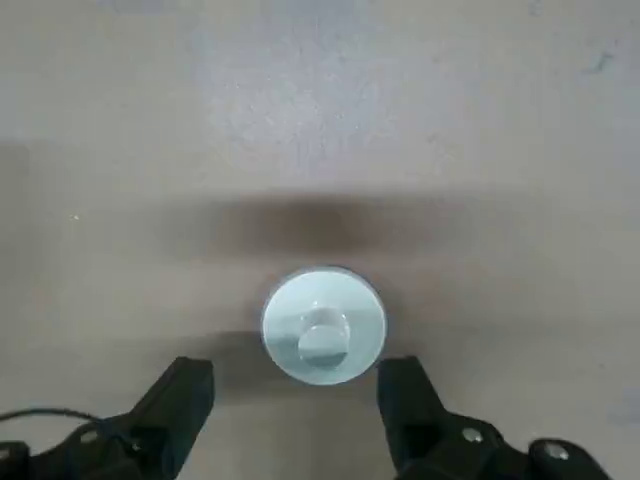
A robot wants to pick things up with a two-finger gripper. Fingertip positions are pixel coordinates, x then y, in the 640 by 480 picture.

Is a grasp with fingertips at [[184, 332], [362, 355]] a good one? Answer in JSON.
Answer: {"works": false, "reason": "finger_hits_object"}

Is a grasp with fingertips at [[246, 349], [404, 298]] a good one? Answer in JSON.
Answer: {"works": true}

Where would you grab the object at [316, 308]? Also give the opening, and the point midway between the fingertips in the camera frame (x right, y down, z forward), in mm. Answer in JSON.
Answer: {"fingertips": [[249, 360], [403, 289]], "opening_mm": 85, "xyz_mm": [1, 41, 192]}

